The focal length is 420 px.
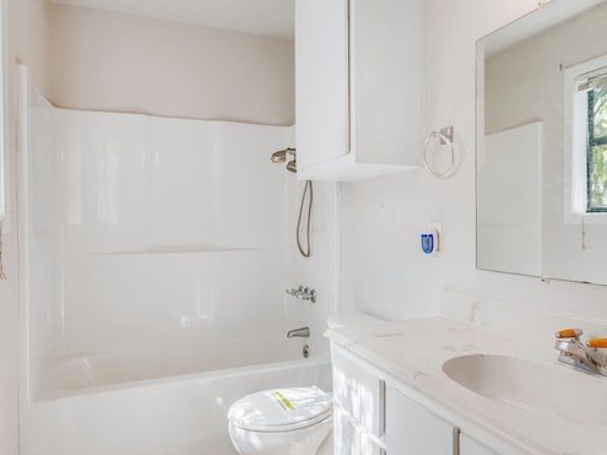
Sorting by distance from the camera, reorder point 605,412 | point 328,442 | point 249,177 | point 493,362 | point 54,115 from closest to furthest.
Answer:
point 605,412, point 493,362, point 328,442, point 54,115, point 249,177

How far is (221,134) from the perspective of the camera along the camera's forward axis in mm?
3042

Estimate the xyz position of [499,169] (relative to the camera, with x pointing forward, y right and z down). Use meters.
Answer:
(1.33, 0.64, -0.19)

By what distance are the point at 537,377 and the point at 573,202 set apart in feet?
1.55

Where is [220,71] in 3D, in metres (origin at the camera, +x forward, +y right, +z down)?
(3.07, -0.61, -1.14)

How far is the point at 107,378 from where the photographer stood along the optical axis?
106 inches

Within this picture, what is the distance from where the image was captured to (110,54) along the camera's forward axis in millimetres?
2817

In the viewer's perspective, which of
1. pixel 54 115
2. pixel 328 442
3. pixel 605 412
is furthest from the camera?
pixel 54 115

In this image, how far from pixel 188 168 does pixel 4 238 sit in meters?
1.39

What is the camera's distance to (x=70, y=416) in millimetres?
1973

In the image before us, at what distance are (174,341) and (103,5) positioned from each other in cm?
226

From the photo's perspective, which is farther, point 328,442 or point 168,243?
point 168,243

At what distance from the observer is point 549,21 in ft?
3.87

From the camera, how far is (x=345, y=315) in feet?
6.89

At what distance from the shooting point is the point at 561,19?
1.14m

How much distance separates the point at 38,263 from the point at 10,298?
1.57ft

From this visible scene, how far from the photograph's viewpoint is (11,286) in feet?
6.13

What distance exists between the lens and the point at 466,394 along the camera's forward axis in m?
0.84

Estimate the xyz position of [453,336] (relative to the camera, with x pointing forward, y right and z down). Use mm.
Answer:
(1265, 460, 335)

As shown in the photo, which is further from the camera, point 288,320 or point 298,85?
point 288,320

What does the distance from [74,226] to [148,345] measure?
92 centimetres

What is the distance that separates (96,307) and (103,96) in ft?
4.56

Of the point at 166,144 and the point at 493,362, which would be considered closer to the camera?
the point at 493,362
